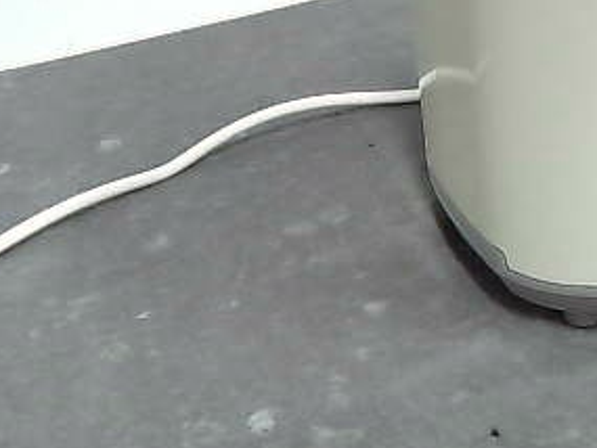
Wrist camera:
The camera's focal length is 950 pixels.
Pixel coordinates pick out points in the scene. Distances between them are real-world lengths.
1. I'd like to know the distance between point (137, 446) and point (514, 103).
17.0 centimeters
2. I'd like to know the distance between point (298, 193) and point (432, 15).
14.1 centimeters
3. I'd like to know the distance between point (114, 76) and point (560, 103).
44.5 centimeters
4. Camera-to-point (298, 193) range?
47.3 centimeters
